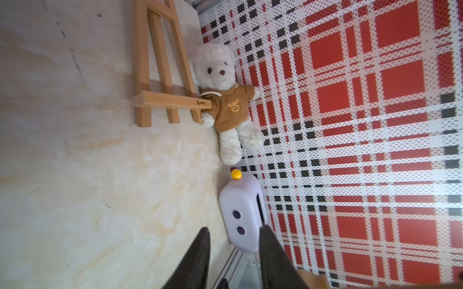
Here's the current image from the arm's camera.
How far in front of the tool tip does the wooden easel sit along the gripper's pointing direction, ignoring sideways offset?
198 mm
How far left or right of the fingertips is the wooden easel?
left: 136 mm
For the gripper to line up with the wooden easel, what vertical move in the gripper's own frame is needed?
up: 29 mm
